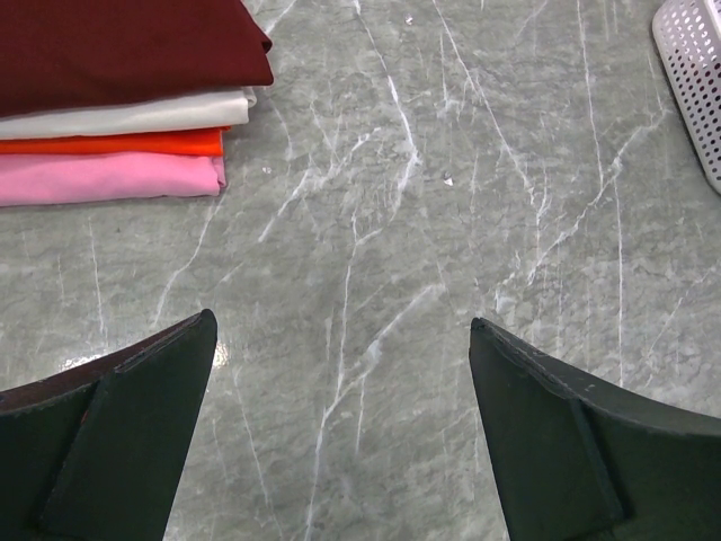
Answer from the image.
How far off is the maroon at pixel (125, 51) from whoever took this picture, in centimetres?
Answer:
approx. 26.7 centimetres
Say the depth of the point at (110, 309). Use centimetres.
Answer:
approx. 31.7 centimetres
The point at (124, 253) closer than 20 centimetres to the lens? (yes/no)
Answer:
no
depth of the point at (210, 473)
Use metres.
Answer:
approx. 0.306 metres
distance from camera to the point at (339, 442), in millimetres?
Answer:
approx. 337 millimetres
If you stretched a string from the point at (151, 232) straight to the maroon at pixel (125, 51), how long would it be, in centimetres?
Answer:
approx. 12.9 centimetres
